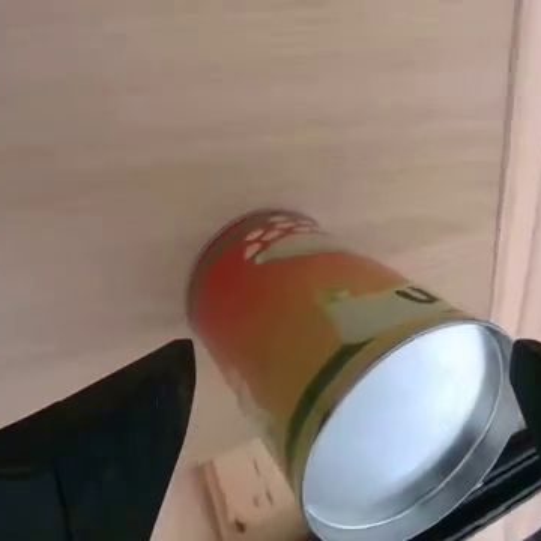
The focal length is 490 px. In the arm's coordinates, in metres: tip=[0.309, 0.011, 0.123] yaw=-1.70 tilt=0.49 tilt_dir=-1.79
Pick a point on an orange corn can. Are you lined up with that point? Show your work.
Orange corn can: at (334, 361)
Spot straight below the gripper: (344, 340)
Gap right in the image ≈ -0.004 m
Gap up in the image ≈ -0.003 m
Image right, in the arm's axes = (cos(yaw), sin(yaw)) = (cos(-1.70), sin(-1.70)) = (-0.129, -0.992)
Image up, in the arm's axes = (-sin(yaw), cos(yaw)) = (0.992, -0.129)
Move = gap right × image right + gap up × image up = -0.004 × (-0.129, -0.992) + (-0.003) × (0.992, -0.129) = (-0.002, 0.004) m
Target = tip + move = (0.309, 0.011) + (-0.002, 0.004) = (0.307, 0.015) m
Length of the move = √((-0.002)² + 0.004²) = 0.004 m
Lined up (within 0.02 m)? 0.004 < 0.02, so yes
